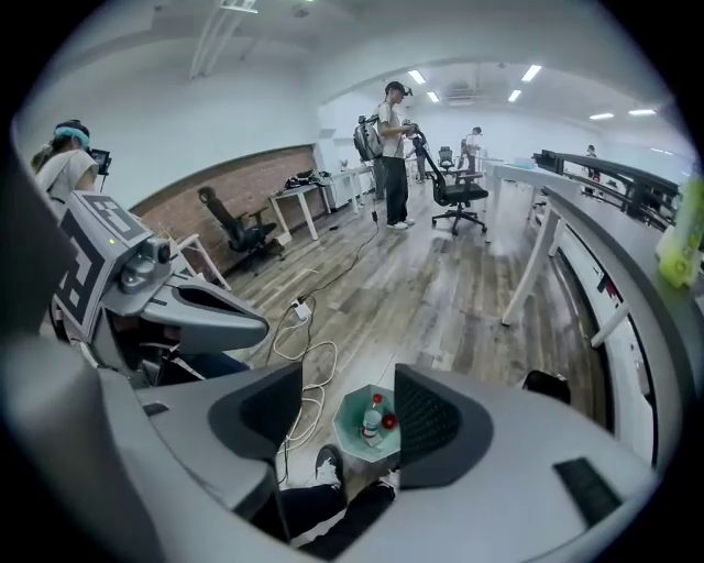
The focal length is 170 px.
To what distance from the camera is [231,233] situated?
1.539 metres

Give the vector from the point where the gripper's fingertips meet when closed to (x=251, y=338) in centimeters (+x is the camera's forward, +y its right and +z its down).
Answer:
(1.8, -7.6, -0.4)

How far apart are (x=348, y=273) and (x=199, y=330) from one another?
1.353 m

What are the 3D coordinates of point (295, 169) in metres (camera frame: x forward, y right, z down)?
(2.363, -0.889, -1.804)

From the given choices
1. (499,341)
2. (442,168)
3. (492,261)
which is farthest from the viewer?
(442,168)

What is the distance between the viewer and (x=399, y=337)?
87.0 centimetres

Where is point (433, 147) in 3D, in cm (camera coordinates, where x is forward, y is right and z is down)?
(390.3, 252.1, -397.0)

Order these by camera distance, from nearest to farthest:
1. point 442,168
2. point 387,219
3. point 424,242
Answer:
point 424,242 < point 387,219 < point 442,168

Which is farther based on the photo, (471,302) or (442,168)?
(442,168)

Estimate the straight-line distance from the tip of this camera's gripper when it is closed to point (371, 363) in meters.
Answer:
0.787

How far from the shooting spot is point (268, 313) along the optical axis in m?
1.239

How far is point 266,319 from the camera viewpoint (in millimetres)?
1199

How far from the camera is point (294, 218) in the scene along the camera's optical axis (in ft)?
8.483

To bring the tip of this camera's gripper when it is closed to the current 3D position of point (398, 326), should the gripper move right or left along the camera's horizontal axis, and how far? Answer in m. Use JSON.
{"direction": "right", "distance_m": 0.291}

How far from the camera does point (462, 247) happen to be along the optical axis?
4.483 ft

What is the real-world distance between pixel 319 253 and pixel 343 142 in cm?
258.8

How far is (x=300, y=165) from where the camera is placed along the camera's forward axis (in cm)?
241.4

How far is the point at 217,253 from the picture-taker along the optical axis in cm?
181.9

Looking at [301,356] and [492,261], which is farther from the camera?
[492,261]

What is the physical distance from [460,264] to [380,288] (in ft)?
2.297

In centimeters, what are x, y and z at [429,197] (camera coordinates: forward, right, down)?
(281.3, 152.1, -158.3)

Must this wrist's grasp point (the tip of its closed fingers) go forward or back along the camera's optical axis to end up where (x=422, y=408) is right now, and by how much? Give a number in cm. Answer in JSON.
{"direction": "back", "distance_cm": 4.3}

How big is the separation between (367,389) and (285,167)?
2.938 metres

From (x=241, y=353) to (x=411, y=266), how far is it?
1.443 m

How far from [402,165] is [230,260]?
2.470m

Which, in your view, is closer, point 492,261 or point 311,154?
point 492,261

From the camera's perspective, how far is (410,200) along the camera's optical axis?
2.819 metres
